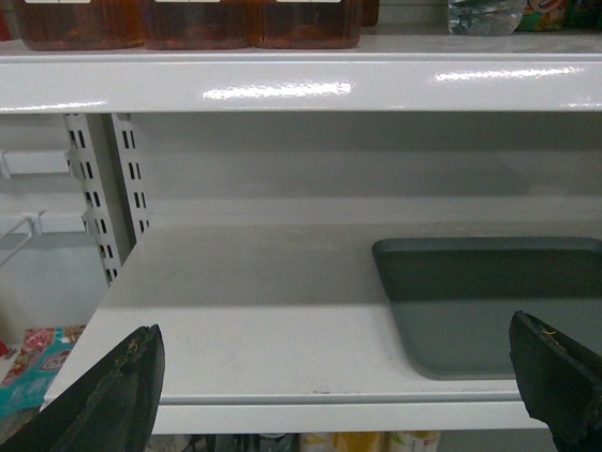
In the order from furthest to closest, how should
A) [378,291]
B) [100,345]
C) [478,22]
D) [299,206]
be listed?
[299,206]
[378,291]
[100,345]
[478,22]

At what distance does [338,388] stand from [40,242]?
55.2 cm

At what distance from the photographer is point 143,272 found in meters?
0.579

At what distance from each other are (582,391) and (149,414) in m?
0.086

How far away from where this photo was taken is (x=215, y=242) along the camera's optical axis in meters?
0.649

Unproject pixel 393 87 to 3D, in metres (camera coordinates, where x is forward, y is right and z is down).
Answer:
(0.250, 0.053, -0.079)

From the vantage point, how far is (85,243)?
0.701 metres

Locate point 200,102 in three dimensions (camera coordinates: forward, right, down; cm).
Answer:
(25.1, -5.8, -7.1)

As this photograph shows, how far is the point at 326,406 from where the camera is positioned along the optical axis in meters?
0.391

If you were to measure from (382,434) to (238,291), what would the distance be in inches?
10.36

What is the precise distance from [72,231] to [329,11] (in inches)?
22.50

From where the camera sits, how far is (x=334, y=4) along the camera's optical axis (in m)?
0.261

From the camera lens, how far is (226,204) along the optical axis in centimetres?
67.6

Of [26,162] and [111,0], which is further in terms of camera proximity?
[26,162]

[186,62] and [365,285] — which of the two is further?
[365,285]

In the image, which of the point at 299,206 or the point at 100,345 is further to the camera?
the point at 299,206

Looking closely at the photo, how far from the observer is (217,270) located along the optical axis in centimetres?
58.5

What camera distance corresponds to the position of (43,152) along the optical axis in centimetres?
60.7

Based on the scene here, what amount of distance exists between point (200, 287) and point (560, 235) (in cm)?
54.4

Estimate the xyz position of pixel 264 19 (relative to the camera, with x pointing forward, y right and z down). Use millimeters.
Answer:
(267, -22, -126)

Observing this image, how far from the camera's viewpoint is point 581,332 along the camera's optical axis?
46.8 cm

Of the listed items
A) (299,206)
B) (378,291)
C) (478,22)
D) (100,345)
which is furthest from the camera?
(299,206)

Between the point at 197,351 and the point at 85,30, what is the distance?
31.1 centimetres
